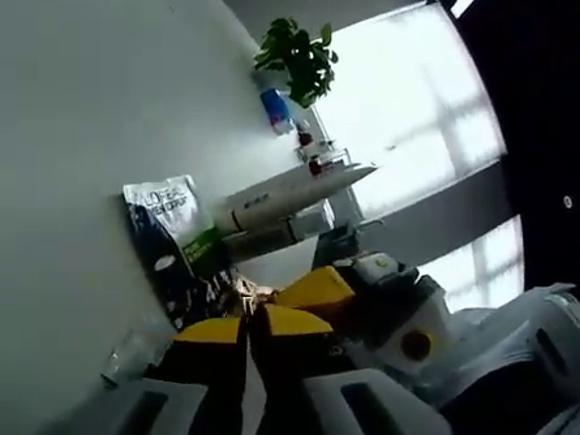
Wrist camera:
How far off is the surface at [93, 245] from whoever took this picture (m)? 0.143 m, roughly.
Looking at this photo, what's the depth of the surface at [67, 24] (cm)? About 13.8 cm from the camera.
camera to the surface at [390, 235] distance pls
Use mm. Estimated at 2630 mm.
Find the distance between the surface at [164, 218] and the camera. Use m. Roughly 0.218 m from the viewpoint.
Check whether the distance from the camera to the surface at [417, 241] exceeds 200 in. No
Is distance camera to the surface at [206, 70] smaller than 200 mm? No
